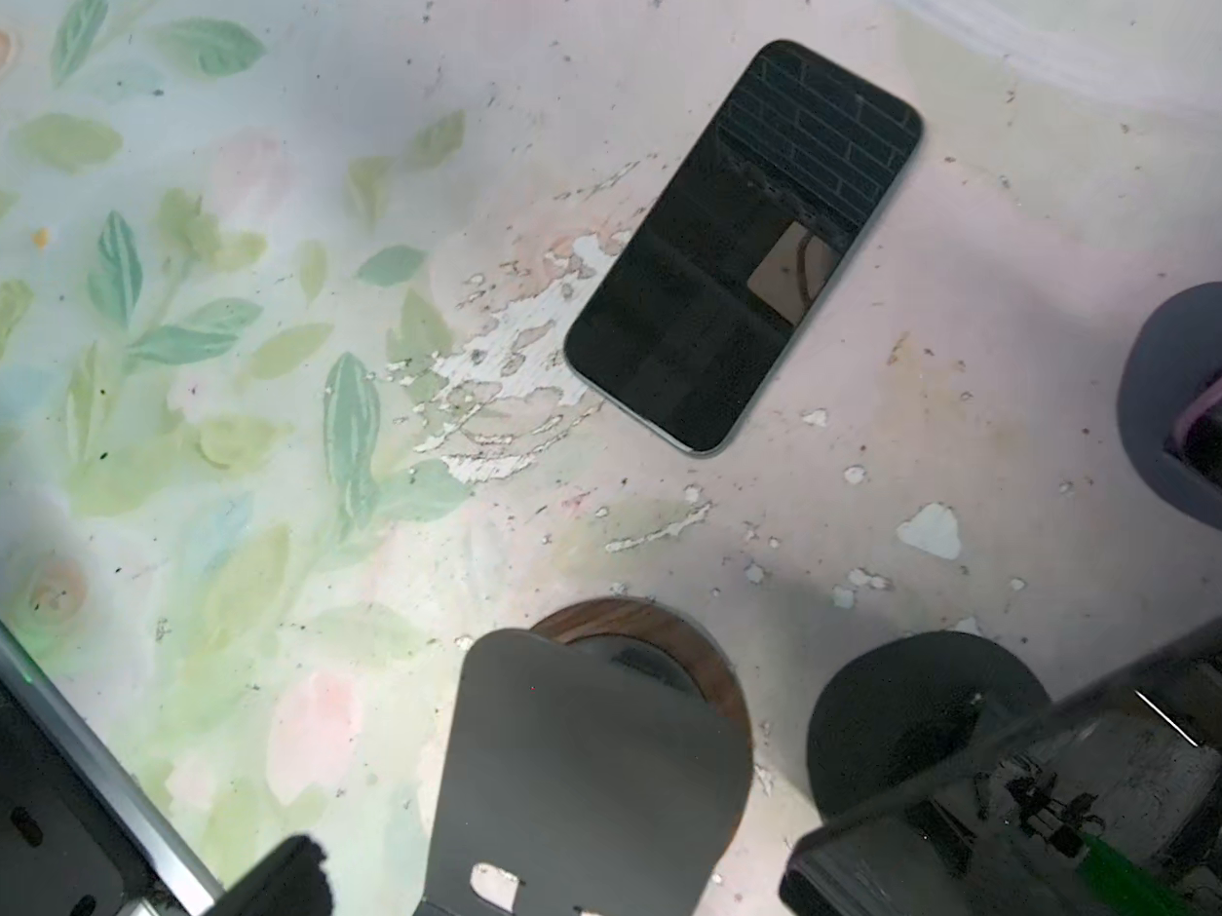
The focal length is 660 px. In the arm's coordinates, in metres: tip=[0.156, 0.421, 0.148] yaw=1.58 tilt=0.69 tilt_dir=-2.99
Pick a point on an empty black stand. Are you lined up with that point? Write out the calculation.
Empty black stand: at (591, 788)
Going straight down, the gripper lands at: (659, 784)
Error right in the picture: about -0.016 m
Error up in the picture: about -0.003 m
Picture right, in the arm's axes = (cos(yaw), sin(yaw)) = (cos(1.58), sin(1.58)) = (-0.009, 1.000)
Picture up, in the arm's axes = (-sin(yaw), cos(yaw)) = (-1.000, -0.009)
Move = error right * picture right + error up * picture up = -0.016 * (-0.009, 1.000) + (-0.003) * (-1.000, -0.009) = (0.003, -0.016) m
Target = tip + move = (0.156, 0.421) + (0.003, -0.016) = (0.159, 0.405) m
Length of the move = sqrt(0.003^2 + (-0.016)^2) = 0.016 m
Lined up (within 0.02 m)? 0.016 < 0.02, so yes
